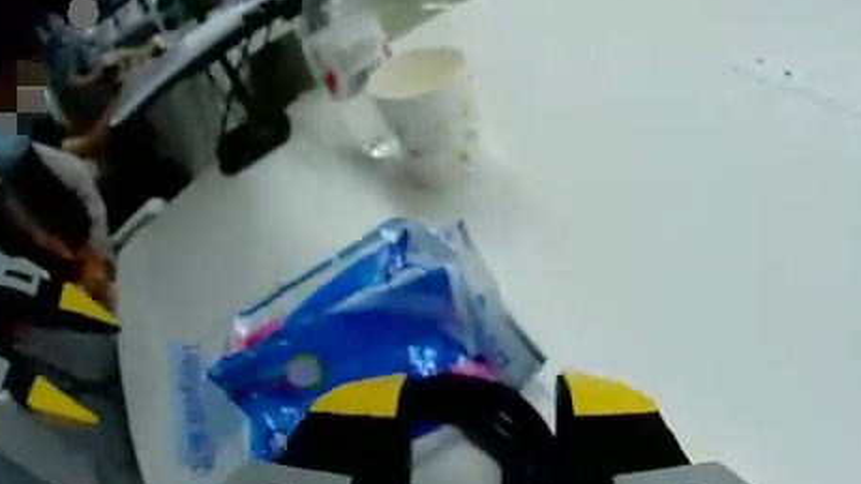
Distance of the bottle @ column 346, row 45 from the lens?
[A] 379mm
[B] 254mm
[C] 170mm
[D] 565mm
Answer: B
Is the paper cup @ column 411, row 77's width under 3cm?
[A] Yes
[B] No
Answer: B
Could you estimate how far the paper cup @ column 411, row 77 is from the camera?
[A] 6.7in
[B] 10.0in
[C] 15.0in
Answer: B
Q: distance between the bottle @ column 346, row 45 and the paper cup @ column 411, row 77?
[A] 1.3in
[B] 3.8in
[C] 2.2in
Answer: C
